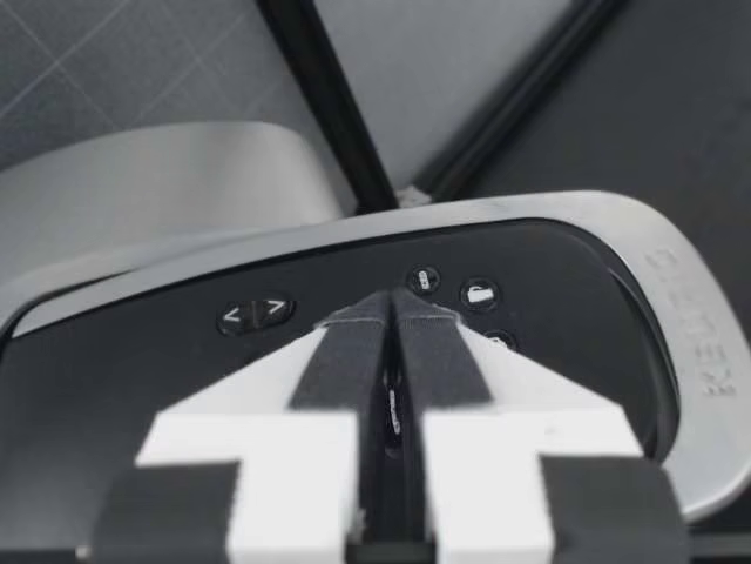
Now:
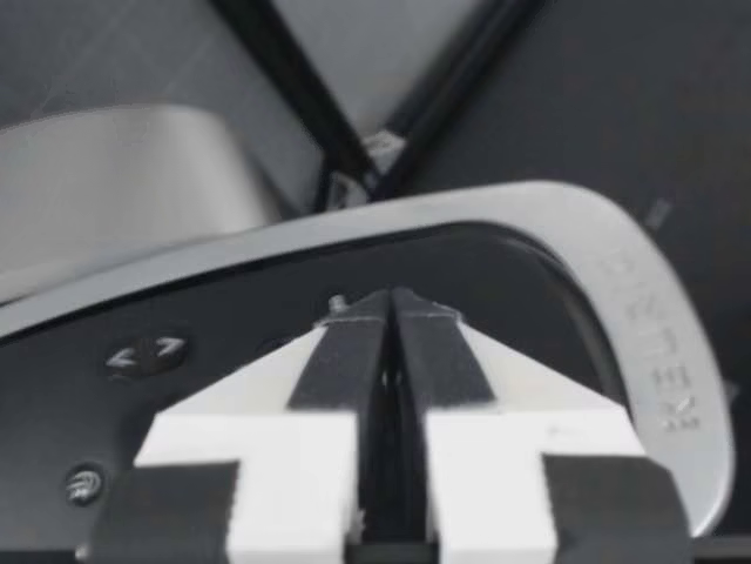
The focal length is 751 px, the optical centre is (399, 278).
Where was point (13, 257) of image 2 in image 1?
[124, 235]
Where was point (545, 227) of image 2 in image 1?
[600, 226]
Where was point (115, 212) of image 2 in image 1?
[215, 203]
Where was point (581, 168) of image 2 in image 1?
hidden
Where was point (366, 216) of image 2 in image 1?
[446, 210]
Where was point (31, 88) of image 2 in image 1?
[118, 110]
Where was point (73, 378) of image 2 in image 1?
[183, 333]
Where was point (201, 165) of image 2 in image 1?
[288, 171]
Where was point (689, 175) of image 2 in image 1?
[693, 242]
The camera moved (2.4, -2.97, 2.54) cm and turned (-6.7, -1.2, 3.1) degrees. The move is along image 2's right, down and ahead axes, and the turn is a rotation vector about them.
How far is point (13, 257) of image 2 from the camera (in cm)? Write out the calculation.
Same point in image 1: (124, 235)
Lens distortion: small
Corrected for the turn = (124, 235) rotated by (6.7, 1.2, -3.1) degrees = (134, 161)
Disparity in x = 134 - 13 = 121 px
Pixels from centre = 134 - 399 = -265 px
Depth = (focal length × move right - pixels from centre × move ahead) / disparity = (751 × 2.4 - (-265) × 2.54) / 121 = (1802.4 - (-673.1)) / 121 = 2475.5 / 121 = 20.5 cm
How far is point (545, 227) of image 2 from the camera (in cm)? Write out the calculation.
Same point in image 1: (600, 226)
Lens distortion: small
Corrected for the turn = (600, 226) rotated by (6.7, 1.2, -3.1) degrees = (615, 125)
Disparity in y = 125 - 227 = -102 px
Pixels from centre = 125 - 278 = -153 px
Depth = (focal length × move down - pixels from centre × move ahead) / disparity = (751 × (-2.97) - (-153) × 2.54) / (-102) = (-2230.47 - (-388.62)) / (-102) = -1841.85 / (-102) = 18.1 cm
